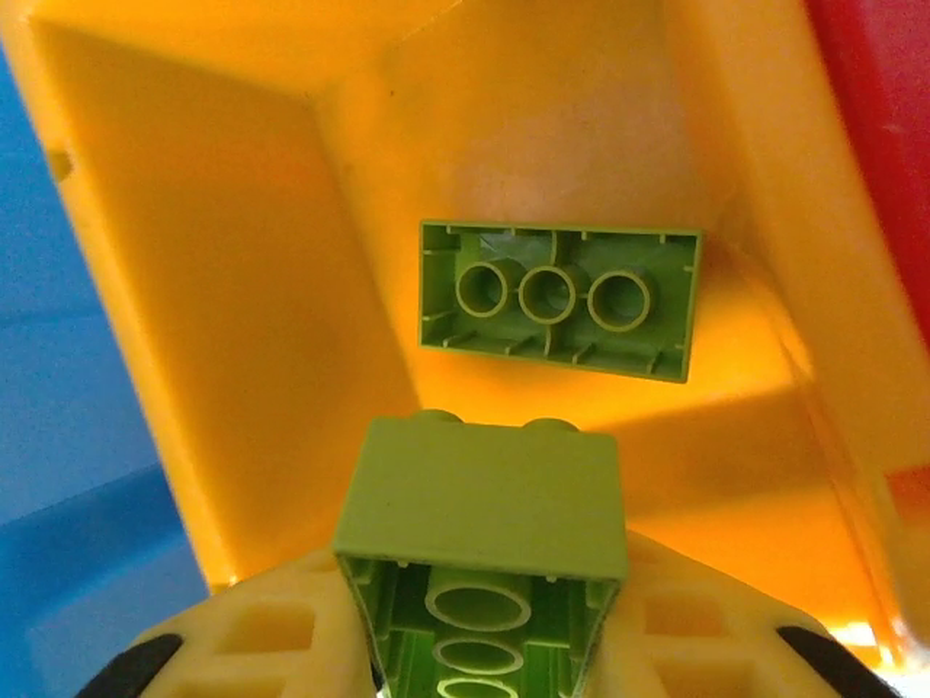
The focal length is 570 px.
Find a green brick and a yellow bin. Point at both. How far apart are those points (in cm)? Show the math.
Green brick: pixel (480, 509), depth ≈ 6.2 cm
Yellow bin: pixel (247, 335), depth ≈ 11.8 cm
Offset across the image ≈ 5.2 cm
Depth offset = 11.8 − 6.2 = 5.6 cm
Straight-line distance = √(offset across the image² + depth offset²) = √(5.2² + 5.6²) = 7.6 cm
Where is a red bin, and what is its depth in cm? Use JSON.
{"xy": [872, 131], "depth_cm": 11.3}
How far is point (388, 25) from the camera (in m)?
0.140
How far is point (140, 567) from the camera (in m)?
0.111
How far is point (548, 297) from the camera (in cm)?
12.9
